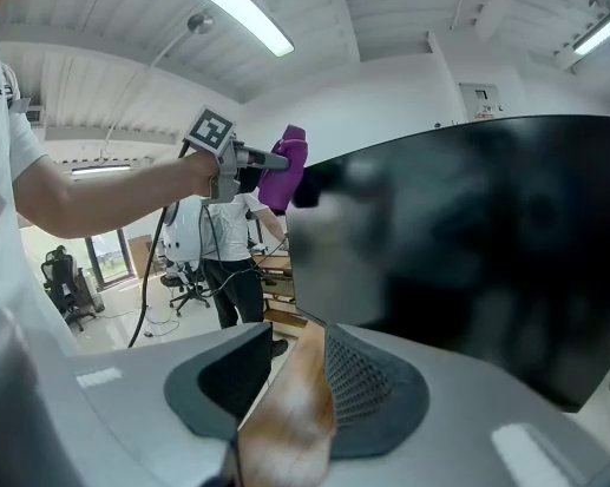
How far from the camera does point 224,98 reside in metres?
1.709

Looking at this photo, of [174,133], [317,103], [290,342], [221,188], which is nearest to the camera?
[221,188]

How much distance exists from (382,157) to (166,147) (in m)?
3.892

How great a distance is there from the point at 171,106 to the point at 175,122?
0.441 m

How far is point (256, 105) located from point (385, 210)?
8.267 ft

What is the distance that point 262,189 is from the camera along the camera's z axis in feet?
1.128

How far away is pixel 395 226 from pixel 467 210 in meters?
0.083

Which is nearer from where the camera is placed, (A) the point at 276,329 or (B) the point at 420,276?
(B) the point at 420,276

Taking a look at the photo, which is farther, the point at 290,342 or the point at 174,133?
the point at 174,133

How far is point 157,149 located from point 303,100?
112.47 inches

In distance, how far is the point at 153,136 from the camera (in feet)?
6.834

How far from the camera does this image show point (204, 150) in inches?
9.83

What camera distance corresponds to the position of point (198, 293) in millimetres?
1922

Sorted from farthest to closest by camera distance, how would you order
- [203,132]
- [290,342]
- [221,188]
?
[290,342] → [221,188] → [203,132]

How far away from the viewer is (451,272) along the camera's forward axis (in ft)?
0.532

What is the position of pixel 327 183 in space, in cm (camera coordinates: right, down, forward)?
(3.5, -9.4, 27.0)

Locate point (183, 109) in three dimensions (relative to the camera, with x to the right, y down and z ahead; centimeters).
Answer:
(-163.0, -181.0, 178.2)

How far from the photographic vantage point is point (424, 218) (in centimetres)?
17.6

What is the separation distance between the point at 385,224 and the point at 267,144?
87.67 inches

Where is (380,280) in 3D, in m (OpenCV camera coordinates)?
(0.105, 0.051, 0.236)

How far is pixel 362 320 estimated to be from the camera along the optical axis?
0.274 meters

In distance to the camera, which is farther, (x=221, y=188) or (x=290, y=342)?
(x=290, y=342)

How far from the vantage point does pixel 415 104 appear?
131.4cm
